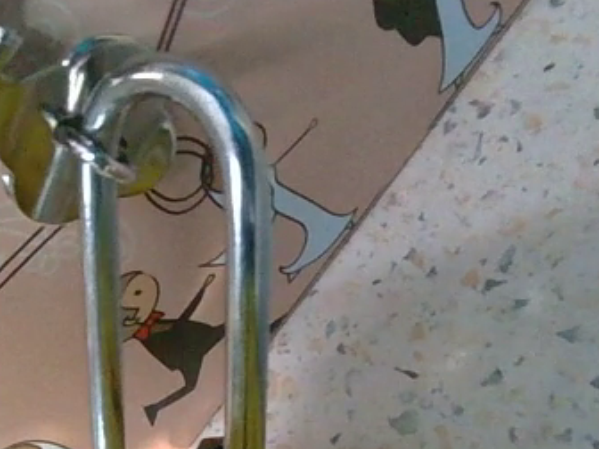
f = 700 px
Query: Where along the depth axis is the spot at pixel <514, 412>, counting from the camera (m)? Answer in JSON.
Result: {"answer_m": 0.094}
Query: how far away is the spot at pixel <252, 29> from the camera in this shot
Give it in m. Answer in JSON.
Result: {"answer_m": 0.087}
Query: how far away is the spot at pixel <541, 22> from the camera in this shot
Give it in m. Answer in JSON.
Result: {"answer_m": 0.110}
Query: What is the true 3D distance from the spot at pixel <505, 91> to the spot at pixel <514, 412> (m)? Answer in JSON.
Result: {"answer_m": 0.048}
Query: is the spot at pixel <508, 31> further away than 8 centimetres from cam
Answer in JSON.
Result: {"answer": true}
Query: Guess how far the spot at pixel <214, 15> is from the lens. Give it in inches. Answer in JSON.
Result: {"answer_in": 3.3}
